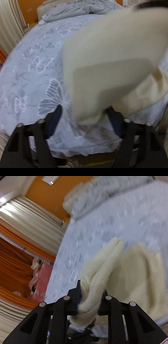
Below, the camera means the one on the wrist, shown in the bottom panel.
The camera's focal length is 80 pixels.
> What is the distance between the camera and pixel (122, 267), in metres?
0.256 metres
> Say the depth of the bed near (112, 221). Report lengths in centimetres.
47.0 centimetres
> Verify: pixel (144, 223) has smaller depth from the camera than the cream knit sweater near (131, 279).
nope
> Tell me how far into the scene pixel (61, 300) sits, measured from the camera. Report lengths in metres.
0.075 metres
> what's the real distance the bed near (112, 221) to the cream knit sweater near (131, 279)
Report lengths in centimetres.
41.2 centimetres
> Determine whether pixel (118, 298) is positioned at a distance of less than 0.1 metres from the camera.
nope
